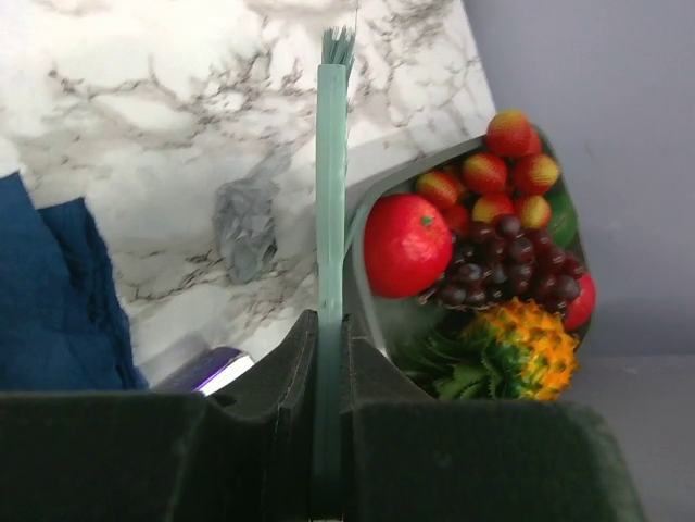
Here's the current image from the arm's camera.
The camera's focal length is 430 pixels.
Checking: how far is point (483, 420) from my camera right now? about 33mm
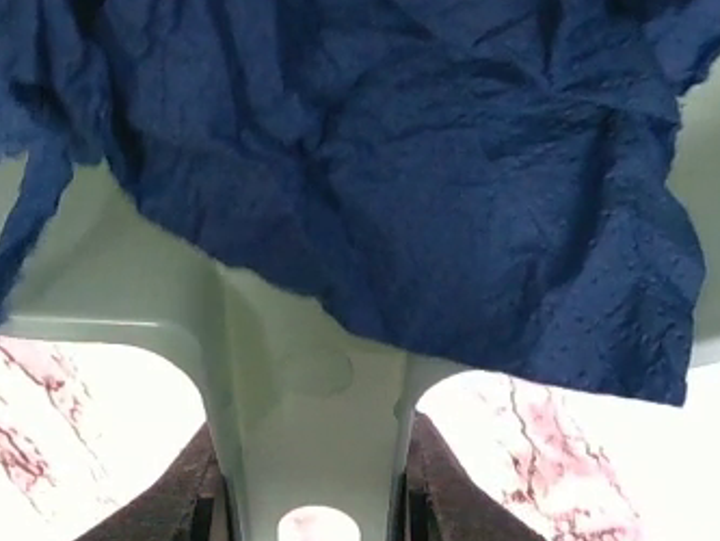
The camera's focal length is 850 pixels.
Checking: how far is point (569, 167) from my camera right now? about 90mm
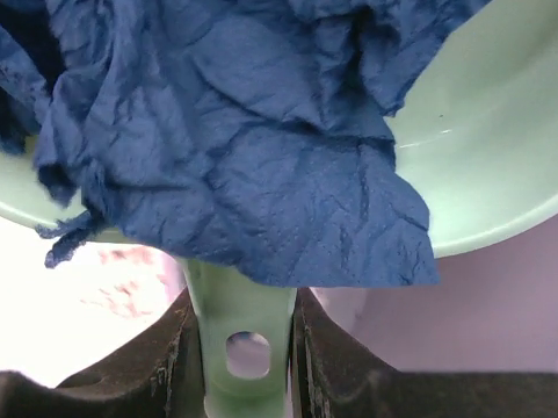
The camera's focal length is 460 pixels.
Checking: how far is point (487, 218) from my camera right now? about 95mm
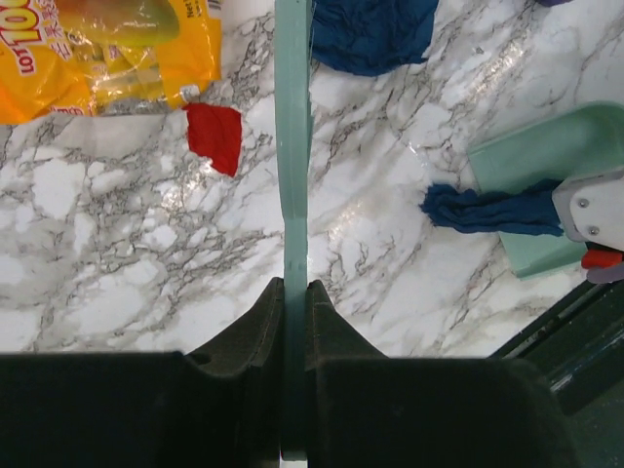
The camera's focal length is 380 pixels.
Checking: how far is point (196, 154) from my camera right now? about 336mm
